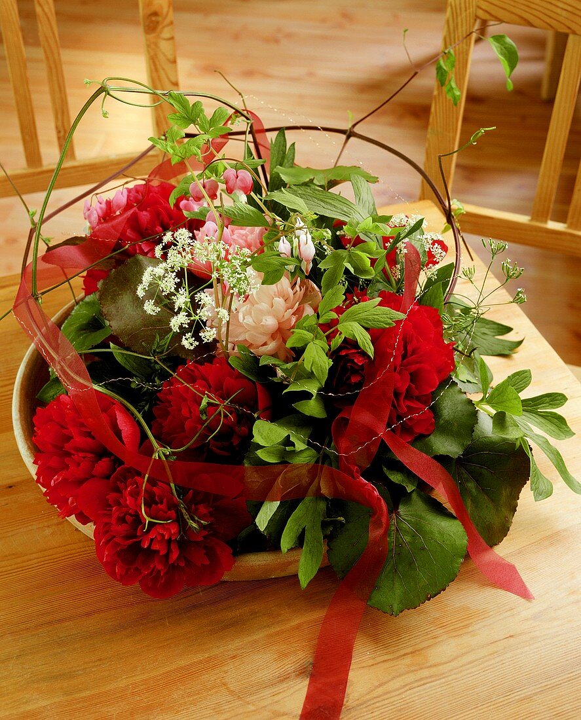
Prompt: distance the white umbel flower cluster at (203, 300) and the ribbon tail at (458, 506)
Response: 26.9 centimetres

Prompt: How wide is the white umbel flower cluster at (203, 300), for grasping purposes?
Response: 8.1 centimetres

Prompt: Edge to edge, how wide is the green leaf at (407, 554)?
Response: 11.1 centimetres

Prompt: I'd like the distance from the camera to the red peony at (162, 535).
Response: 89.9 centimetres

